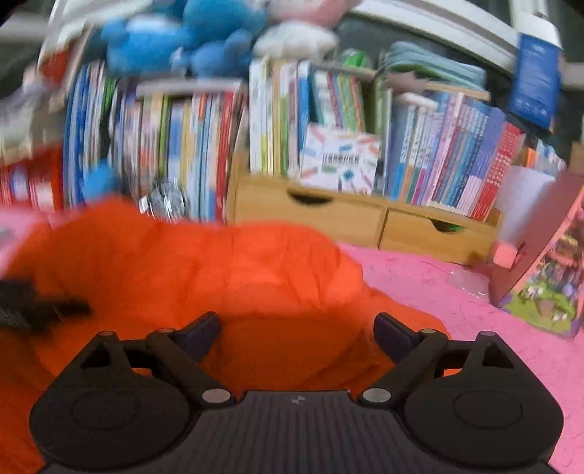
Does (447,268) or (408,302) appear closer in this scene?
(408,302)

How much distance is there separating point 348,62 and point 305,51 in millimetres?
100

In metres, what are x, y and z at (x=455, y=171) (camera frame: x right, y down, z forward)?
(0.285, -0.147, 0.422)

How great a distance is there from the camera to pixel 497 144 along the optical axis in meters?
0.386

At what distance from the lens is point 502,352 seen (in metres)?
0.068

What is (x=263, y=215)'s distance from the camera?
420mm

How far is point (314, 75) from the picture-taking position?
397 mm

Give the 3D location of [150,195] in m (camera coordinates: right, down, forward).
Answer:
(-0.262, -0.102, 0.431)

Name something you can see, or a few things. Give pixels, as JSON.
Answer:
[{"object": "pink box", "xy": [548, 277]}, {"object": "jacket", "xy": [218, 270]}]

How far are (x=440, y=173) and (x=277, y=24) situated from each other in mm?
413

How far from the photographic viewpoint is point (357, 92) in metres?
0.406

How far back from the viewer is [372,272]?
1.219 ft

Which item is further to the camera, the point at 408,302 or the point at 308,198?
the point at 308,198

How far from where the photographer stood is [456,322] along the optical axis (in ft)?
0.942

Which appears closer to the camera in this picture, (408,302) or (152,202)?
(408,302)

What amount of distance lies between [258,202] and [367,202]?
6.64 inches

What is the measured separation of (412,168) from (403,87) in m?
0.144

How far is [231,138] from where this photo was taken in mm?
390
